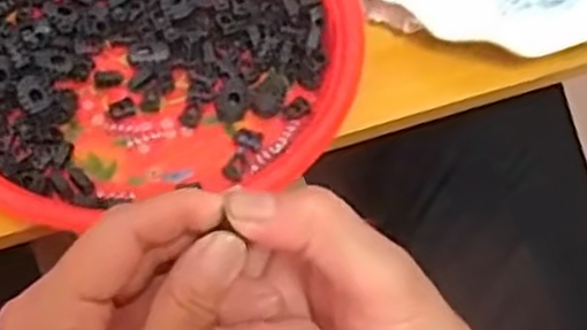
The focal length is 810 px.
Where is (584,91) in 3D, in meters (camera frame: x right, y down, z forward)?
(0.384, -0.100, 1.167)

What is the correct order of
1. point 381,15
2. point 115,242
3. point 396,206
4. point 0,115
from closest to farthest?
point 115,242 < point 0,115 < point 381,15 < point 396,206

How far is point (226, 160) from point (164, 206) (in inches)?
6.06

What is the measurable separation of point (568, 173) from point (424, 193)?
0.09 m

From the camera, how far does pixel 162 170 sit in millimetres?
408

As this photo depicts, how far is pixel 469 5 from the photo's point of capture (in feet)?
1.62

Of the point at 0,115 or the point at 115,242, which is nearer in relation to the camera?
the point at 115,242

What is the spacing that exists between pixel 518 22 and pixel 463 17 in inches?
1.18

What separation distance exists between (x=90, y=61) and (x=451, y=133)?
0.23 meters

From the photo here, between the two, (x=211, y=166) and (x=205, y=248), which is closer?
(x=205, y=248)

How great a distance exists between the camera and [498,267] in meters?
0.50

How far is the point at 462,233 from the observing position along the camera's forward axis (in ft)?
1.67

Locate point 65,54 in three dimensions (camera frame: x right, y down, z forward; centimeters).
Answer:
(-12.3, -6.0, 42.5)

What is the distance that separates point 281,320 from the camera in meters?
0.28

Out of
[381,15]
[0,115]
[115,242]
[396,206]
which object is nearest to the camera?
[115,242]

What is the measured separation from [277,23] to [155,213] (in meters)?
0.22

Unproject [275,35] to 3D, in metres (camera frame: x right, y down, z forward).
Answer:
(-0.011, -0.071, 0.448)

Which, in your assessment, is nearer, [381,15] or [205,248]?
[205,248]

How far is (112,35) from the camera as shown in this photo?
1.429 ft

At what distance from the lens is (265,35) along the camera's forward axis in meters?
0.45

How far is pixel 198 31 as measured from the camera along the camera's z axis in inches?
17.26

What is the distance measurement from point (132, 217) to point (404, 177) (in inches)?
11.41

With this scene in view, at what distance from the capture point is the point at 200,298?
0.26 meters
